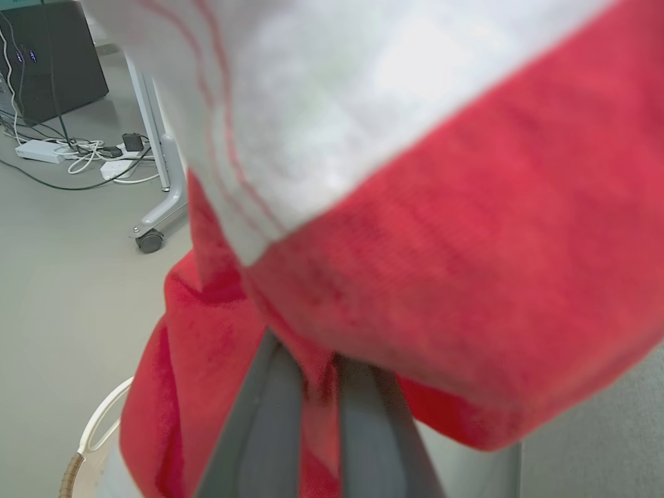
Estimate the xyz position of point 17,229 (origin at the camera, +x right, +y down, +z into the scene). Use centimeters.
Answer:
(-88.4, -5.3, 89.5)

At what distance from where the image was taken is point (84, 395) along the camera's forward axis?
55.8cm

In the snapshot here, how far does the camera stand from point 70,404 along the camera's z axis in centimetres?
54.5

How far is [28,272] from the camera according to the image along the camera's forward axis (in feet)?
2.534

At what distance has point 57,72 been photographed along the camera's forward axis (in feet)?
4.981

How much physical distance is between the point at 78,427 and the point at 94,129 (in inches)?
57.86

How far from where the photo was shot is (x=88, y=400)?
1.813 ft

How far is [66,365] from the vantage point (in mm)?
599

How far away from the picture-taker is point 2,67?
49.66 inches

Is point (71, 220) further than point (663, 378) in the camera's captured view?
Yes

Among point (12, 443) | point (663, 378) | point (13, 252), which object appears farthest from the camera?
point (13, 252)

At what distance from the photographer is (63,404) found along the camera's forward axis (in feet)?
1.786

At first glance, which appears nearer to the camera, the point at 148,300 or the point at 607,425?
the point at 607,425

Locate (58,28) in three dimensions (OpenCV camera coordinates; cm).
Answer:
(-128.2, -103.4, 147.0)

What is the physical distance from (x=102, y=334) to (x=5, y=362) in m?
0.173

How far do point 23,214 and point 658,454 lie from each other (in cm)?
137.4

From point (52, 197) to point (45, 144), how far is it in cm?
42.8

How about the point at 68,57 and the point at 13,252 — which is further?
the point at 68,57

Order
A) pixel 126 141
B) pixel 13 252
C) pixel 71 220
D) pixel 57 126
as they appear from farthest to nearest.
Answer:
1. pixel 57 126
2. pixel 126 141
3. pixel 71 220
4. pixel 13 252

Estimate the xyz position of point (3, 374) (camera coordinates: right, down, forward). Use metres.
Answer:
(-0.601, 0.230, 0.576)

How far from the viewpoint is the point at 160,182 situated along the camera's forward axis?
1114mm

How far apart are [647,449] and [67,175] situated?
1.505 metres

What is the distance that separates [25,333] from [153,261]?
28.4cm
